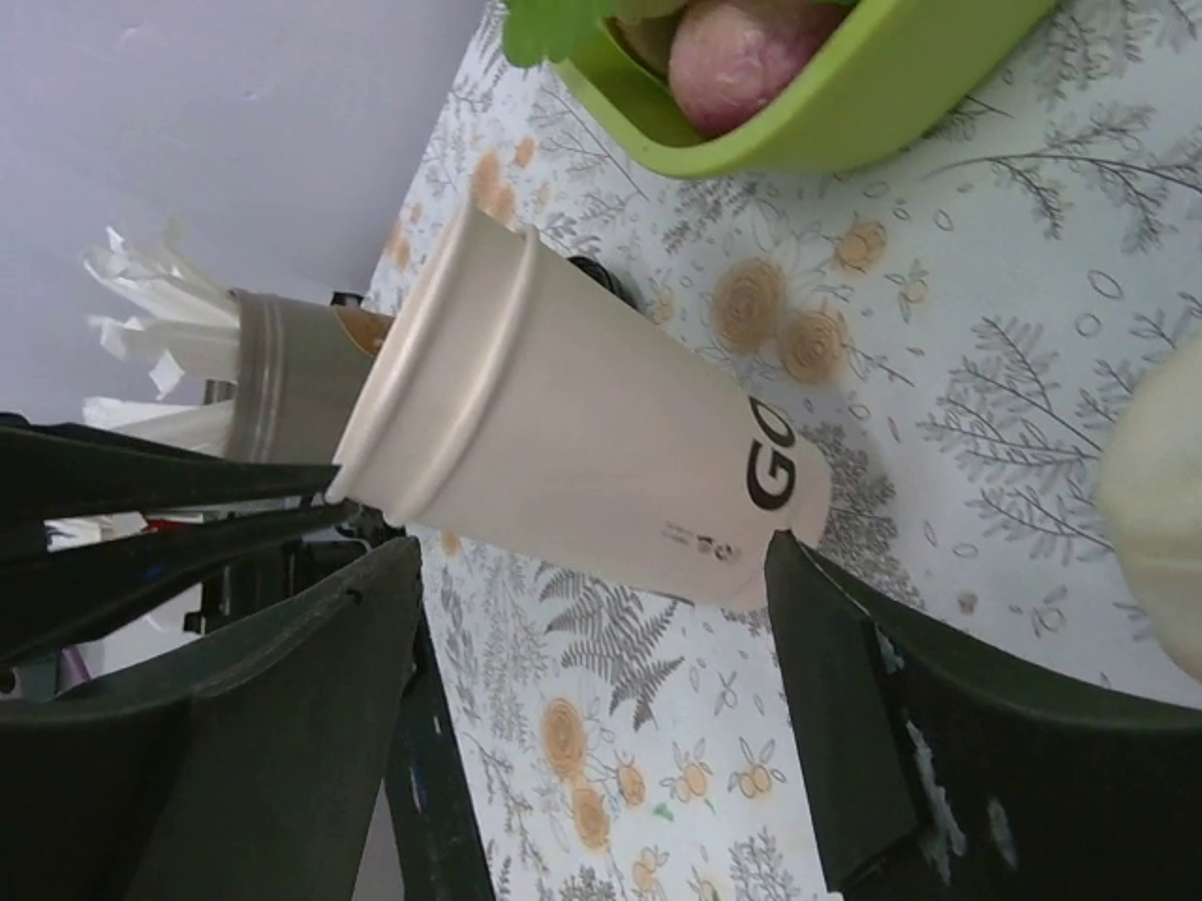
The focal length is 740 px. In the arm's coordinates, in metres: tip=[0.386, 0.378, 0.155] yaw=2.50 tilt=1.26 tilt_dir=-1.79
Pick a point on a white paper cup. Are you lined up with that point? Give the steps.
White paper cup: at (532, 421)
Going straight down, the gripper lands at: (943, 567)
Error right in the picture ≈ -0.022 m
Error up in the picture ≈ 0.031 m
Picture right, in the arm's axes = (cos(yaw), sin(yaw)) = (cos(2.50), sin(2.50)) = (-0.801, 0.598)
Picture up, in the arm's axes = (-sin(yaw), cos(yaw)) = (-0.598, -0.801)
Move = error right · picture right + error up · picture up = -0.022 · (-0.801, 0.598) + 0.031 · (-0.598, -0.801) = (-0.001, -0.038) m
Target = tip + move = (0.386, 0.378) + (-0.001, -0.038) = (0.385, 0.340) m
Length of the move = √((-0.001)² + (-0.038)²) = 0.038 m
Lined up (within 0.02 m)? 0.038 ≥ 0.02, so no
